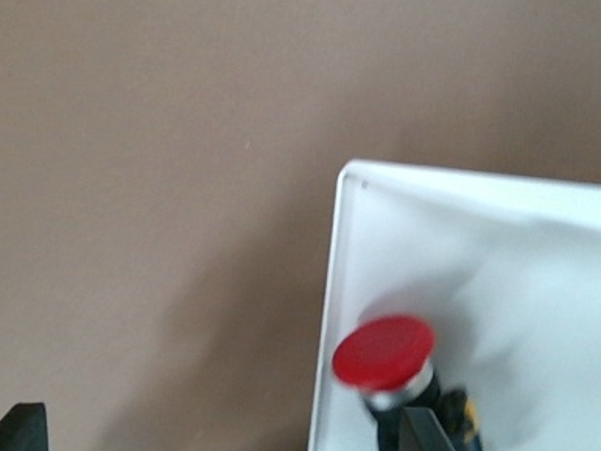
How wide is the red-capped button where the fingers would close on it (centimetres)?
3.6 centimetres
